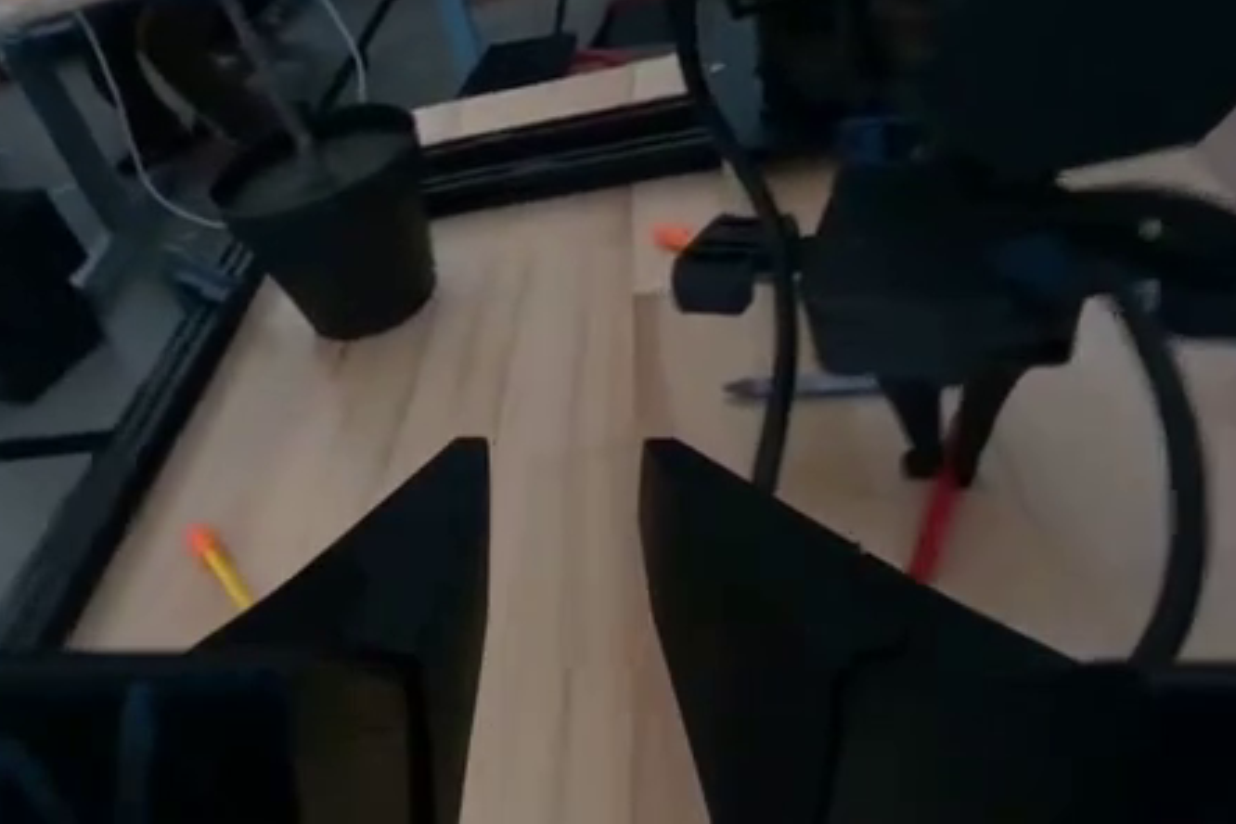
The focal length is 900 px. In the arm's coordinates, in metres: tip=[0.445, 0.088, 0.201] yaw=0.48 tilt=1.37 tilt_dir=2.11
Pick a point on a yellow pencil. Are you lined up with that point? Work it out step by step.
Yellow pencil: at (204, 544)
Spot straight below the gripper: below the picture
Error right in the picture ≈ -0.201 m
Error up in the picture ≈ 0.211 m
Picture right, in the arm's axes = (cos(yaw), sin(yaw)) = (cos(0.48), sin(0.48)) = (0.887, 0.462)
Picture up, in the arm's axes = (-sin(yaw), cos(yaw)) = (-0.462, 0.887)
Move = error right × picture right + error up × picture up = -0.201 × (0.887, 0.462) + 0.211 × (-0.462, 0.887) = (-0.276, 0.094) m
Target = tip + move = (0.445, 0.088) + (-0.276, 0.094) = (0.169, 0.182) m
Distance to move = √((-0.276)² + 0.094²) = 0.292 m
Lined up (within 0.02 m)? 0.292 ≥ 0.02, so no
